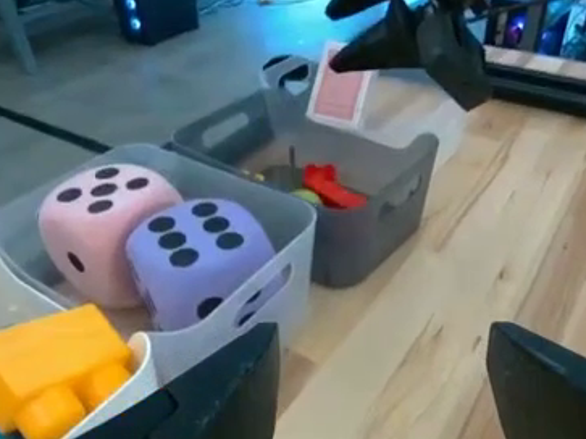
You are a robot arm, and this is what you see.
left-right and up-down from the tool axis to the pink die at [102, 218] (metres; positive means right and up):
(-0.168, -0.037)
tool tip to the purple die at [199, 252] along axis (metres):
0.193
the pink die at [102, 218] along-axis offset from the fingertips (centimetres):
23.0
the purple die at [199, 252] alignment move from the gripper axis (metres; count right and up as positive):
(-0.096, -0.047)
